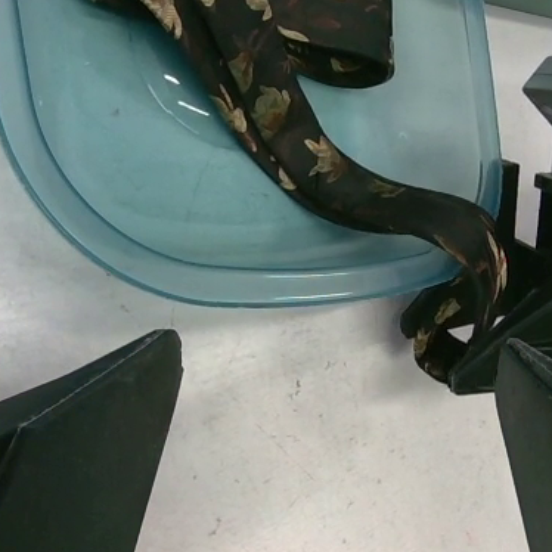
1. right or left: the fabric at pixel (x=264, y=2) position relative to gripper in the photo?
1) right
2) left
2)
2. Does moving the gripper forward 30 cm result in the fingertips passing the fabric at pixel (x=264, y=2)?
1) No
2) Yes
2)
